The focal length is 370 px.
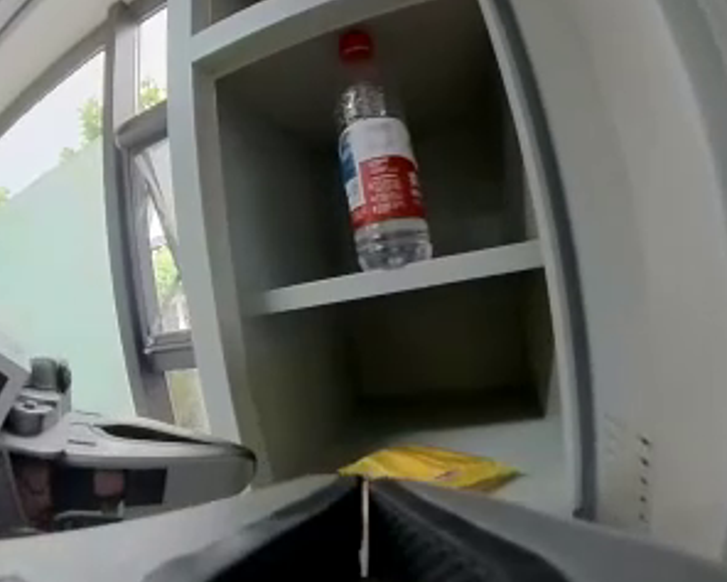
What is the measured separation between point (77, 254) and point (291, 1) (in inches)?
66.49

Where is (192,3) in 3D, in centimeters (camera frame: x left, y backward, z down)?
(16.3, -28.6, -27.7)

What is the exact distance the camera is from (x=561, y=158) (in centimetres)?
20.2

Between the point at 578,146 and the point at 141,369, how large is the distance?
56.82 inches

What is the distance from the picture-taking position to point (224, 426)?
11.07 inches

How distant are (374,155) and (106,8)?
6.447 ft

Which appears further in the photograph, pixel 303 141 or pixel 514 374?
pixel 514 374

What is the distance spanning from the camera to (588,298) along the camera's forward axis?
20.0cm

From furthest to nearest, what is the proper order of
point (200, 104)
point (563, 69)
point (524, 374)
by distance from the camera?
point (524, 374) > point (200, 104) > point (563, 69)

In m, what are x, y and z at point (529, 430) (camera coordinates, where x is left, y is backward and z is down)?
(-0.198, -0.410, 0.167)

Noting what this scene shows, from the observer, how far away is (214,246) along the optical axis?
0.946 feet

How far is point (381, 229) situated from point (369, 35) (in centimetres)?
19.9

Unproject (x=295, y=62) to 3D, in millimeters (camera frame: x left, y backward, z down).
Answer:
(68, -340, -232)

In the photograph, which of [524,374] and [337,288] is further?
[524,374]

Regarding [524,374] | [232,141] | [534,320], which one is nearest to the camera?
[232,141]

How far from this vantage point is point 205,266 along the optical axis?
0.925 ft

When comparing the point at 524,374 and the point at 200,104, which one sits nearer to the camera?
the point at 200,104

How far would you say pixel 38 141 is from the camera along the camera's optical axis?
1.55 meters

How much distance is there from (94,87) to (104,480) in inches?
79.07

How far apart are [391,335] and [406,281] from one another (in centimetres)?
38.3

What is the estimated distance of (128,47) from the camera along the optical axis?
129.6 cm

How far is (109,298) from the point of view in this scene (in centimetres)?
136.0

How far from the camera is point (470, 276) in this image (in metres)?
0.28
